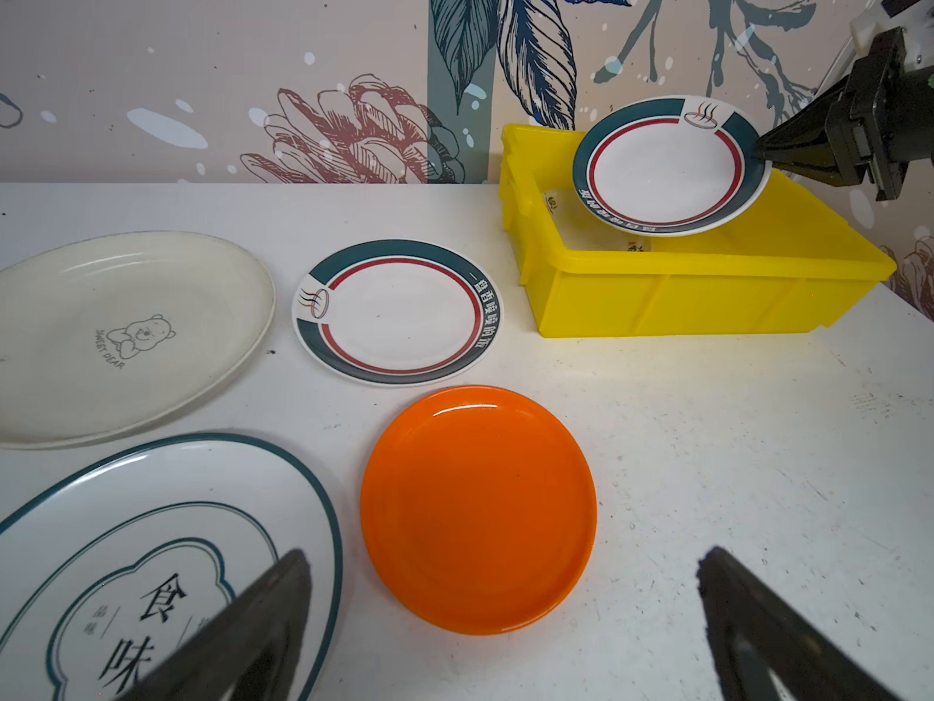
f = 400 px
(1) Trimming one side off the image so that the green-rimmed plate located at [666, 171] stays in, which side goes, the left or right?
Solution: left
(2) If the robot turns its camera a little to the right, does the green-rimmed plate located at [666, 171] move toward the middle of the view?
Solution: yes
